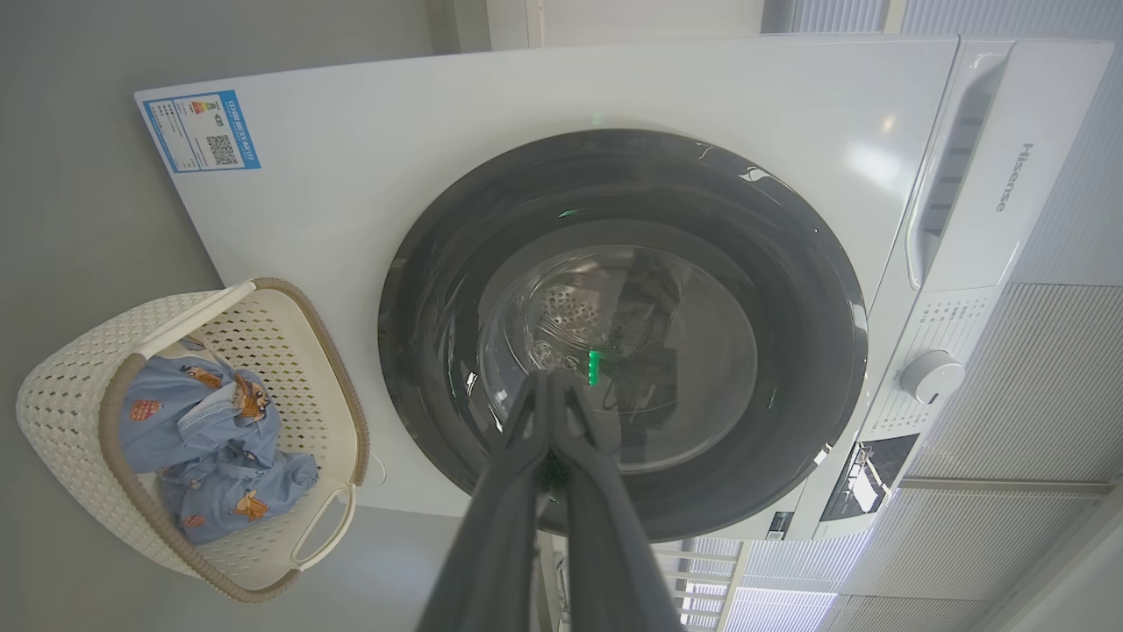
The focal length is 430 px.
A gripper closing on the knob needs an opening of about 50 millimeters.
In camera coordinates, the knob has a depth of 394 millimeters.
The distance from the camera to the door comes out to 421 millimeters.
